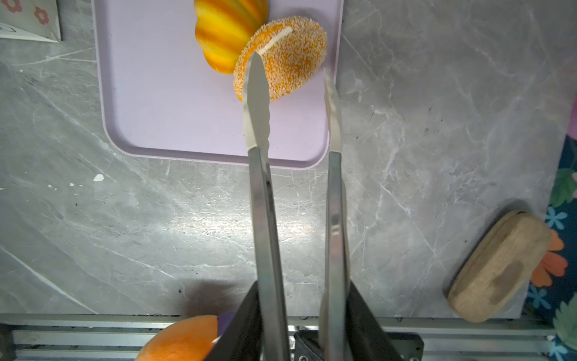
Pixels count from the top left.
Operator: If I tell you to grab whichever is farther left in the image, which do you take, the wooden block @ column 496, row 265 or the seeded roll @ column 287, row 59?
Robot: The seeded roll.
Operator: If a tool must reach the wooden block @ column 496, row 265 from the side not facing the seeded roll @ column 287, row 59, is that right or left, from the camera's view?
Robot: Right.
